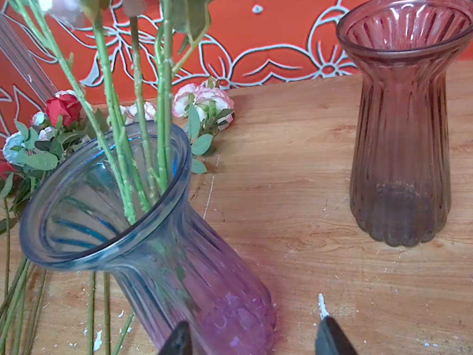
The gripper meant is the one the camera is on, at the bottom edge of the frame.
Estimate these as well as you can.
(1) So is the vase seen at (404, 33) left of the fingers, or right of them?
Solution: right
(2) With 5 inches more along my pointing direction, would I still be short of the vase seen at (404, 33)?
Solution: Yes
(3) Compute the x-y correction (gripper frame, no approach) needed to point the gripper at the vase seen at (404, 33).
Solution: Right by 4.9 inches / up by 2.2 inches
